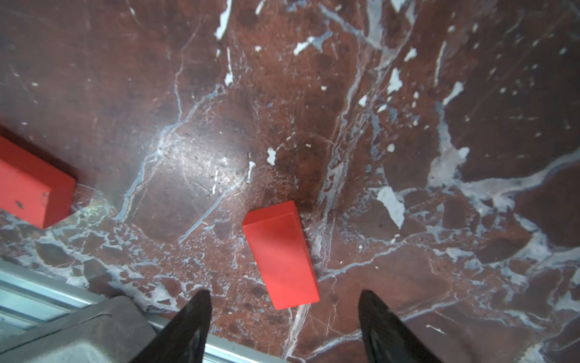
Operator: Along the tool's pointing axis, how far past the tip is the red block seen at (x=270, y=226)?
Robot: 26 millimeters.
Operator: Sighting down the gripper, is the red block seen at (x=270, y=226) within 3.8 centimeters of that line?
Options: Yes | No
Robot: Yes
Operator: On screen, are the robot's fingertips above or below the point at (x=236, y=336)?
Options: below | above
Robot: above
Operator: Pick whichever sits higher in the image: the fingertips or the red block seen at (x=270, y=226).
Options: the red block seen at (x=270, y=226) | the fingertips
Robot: the red block seen at (x=270, y=226)
